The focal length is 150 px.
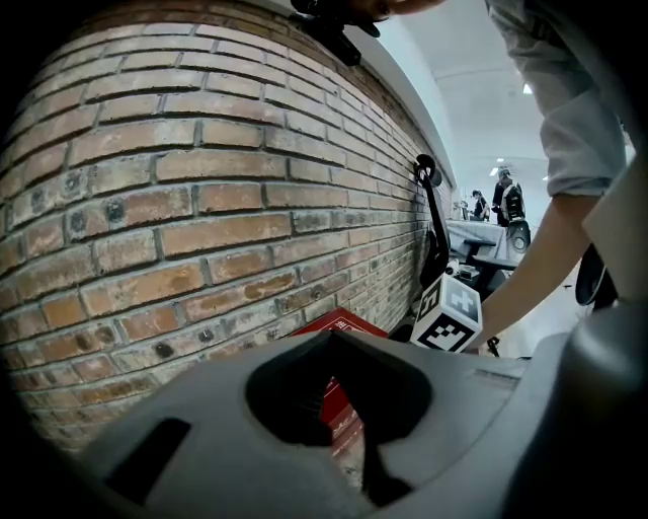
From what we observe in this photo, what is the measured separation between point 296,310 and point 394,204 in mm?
597

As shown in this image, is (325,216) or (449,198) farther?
(449,198)

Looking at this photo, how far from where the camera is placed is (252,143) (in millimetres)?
229

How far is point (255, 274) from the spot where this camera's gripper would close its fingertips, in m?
0.225

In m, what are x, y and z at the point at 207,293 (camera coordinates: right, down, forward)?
(-0.207, 0.062, 0.221)

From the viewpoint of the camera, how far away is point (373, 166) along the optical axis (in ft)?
1.598

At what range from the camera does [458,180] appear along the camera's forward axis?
2.168 meters

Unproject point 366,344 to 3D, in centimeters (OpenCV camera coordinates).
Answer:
(2.4, 5.2, 8.3)

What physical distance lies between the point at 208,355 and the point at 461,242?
5.041 ft

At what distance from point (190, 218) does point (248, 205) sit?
10.0 centimetres

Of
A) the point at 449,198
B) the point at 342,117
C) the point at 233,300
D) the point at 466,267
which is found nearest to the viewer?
the point at 233,300

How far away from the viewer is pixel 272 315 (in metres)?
0.317

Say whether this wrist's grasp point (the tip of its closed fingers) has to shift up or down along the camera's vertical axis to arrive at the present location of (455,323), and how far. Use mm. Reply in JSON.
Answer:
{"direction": "down", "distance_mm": 21}

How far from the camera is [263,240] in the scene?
0.924ft

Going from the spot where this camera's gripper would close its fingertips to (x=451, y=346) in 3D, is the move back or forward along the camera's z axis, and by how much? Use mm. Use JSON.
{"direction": "forward", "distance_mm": 30}

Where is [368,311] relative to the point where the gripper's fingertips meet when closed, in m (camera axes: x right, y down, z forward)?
(0.166, 0.174, 0.502)

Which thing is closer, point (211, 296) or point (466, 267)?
point (211, 296)

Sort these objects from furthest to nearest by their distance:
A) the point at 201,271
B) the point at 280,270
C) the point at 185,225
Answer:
1. the point at 280,270
2. the point at 201,271
3. the point at 185,225

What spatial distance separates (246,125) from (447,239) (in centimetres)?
95.1

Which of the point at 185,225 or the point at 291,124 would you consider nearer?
the point at 185,225

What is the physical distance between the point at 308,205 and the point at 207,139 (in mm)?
237

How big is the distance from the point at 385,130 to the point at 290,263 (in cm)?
68.1

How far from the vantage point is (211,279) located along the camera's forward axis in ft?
0.736

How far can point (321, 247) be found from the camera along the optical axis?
1.260 ft

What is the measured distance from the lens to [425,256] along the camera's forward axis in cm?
121.7

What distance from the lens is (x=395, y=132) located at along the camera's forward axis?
586mm

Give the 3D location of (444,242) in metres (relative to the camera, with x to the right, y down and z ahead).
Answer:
(0.626, -0.080, 0.689)
